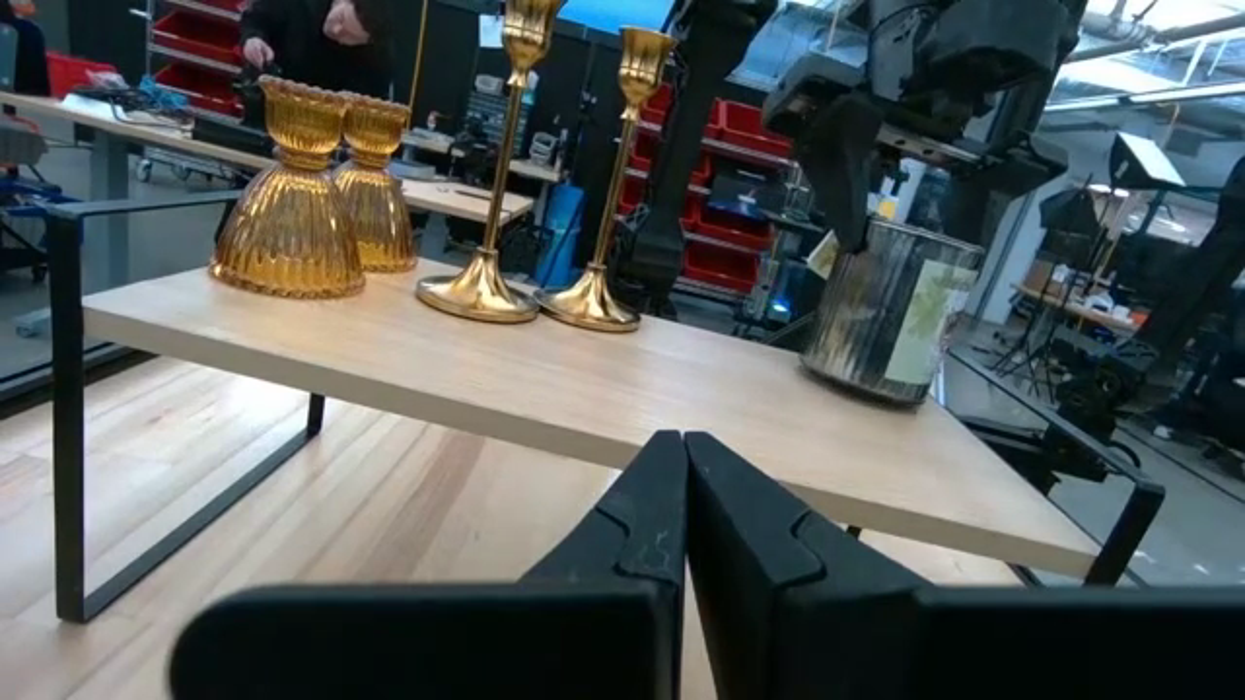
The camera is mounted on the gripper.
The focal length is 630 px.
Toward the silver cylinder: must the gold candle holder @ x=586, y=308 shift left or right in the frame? right
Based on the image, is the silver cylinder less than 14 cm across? Yes.
